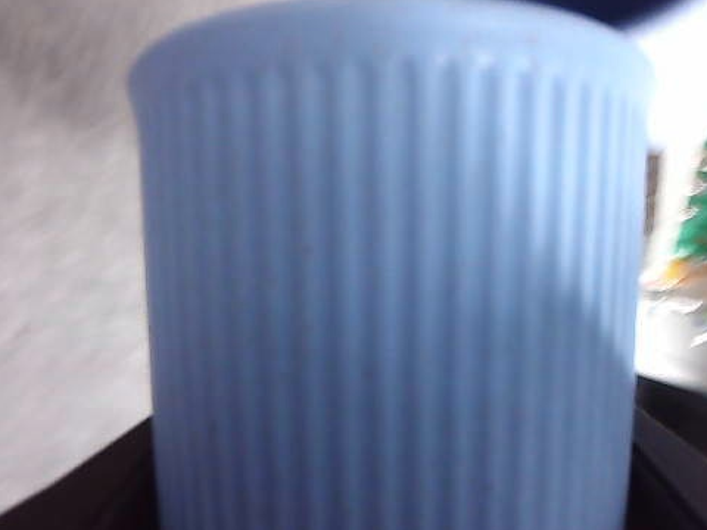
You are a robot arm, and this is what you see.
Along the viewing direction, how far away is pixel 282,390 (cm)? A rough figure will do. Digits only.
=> 6
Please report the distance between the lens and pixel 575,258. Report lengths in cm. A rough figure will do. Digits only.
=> 6
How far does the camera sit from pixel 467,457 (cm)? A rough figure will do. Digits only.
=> 6
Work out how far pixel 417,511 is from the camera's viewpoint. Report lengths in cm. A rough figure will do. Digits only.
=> 6
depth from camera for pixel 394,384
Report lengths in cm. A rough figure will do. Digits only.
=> 6
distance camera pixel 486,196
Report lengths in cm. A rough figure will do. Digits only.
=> 6
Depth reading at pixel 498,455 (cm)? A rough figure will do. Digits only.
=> 6
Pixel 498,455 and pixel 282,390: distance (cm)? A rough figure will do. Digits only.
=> 2
